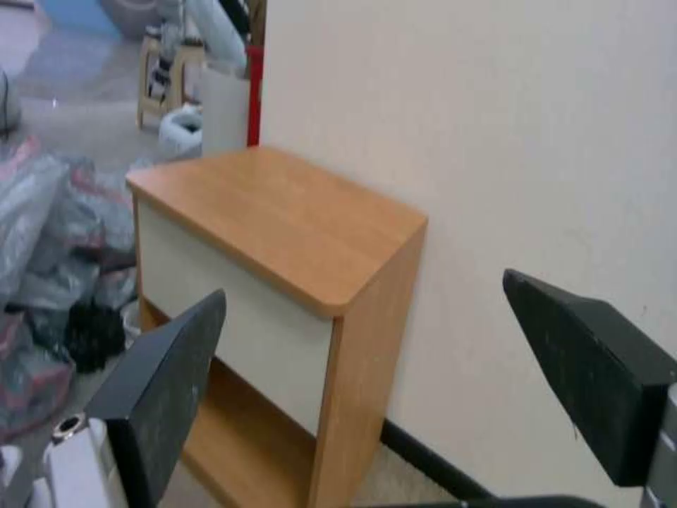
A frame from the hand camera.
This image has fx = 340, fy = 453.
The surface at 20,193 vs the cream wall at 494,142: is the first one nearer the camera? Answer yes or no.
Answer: No.
